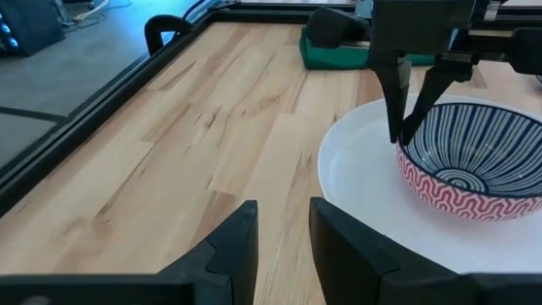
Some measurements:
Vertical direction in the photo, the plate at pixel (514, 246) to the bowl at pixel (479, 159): up.
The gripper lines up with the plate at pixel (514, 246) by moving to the right.
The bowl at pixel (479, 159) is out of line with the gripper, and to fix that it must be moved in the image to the left.
